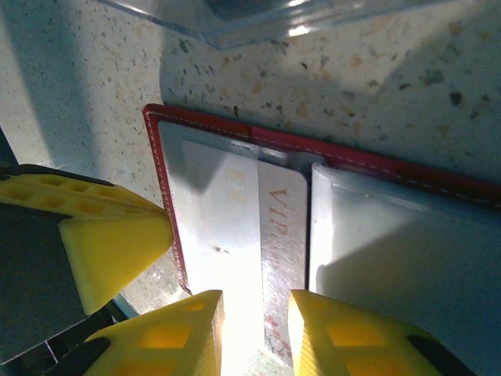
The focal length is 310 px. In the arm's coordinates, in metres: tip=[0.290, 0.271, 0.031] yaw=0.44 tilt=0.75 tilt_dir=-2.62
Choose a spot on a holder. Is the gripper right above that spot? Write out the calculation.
Holder: pixel (258, 16)
Where the gripper would land: (284, 279)
Offset right in the picture ≈ -0.016 m
Offset up in the picture ≈ 0.076 m
Picture right, in the arm's axes = (cos(yaw), sin(yaw)) = (cos(0.44), sin(0.44)) = (0.905, 0.426)
Picture up, in the arm's axes = (-sin(yaw), cos(yaw)) = (-0.426, 0.905)
Move = offset right × picture right + offset up × picture up = -0.016 × (0.905, 0.426) + 0.076 × (-0.426, 0.905) = (-0.047, 0.062) m
Target = tip + move = (0.290, 0.271) + (-0.047, 0.062) = (0.243, 0.333) m
Length of the move = √((-0.047)² + 0.062²) = 0.078 m
Lined up (within 0.02 m)? 0.078 ≥ 0.02, so no
